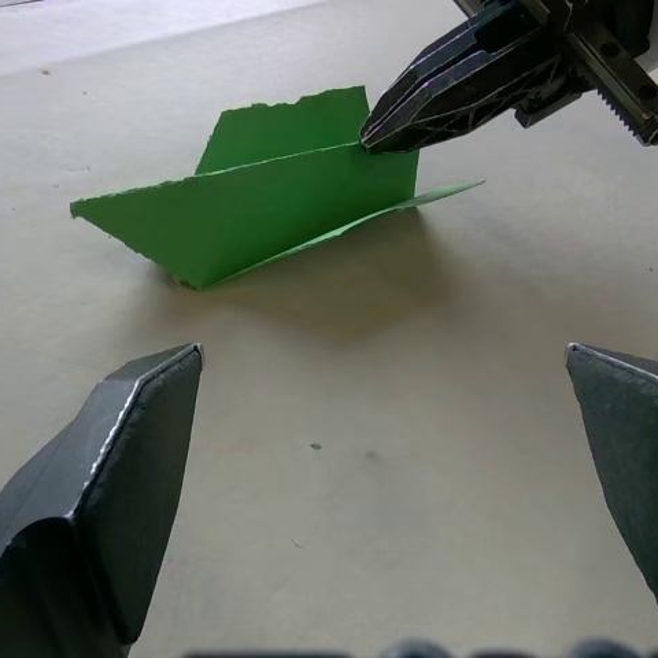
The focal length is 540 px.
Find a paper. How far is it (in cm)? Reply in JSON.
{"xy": [284, 178], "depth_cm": 18.3}
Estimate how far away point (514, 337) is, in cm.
20.3
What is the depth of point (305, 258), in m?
0.205
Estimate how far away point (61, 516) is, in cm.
5.7
